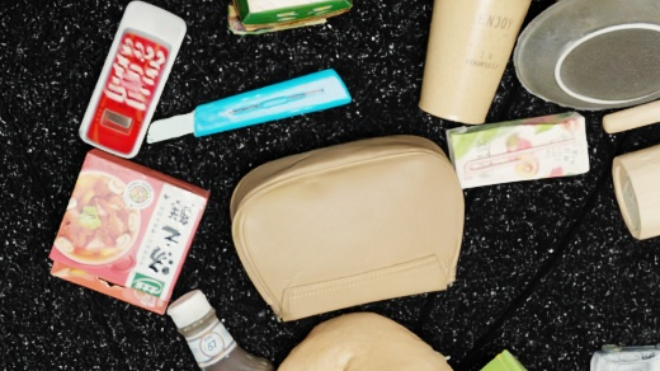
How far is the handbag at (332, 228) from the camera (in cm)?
103.8
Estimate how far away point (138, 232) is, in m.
1.03
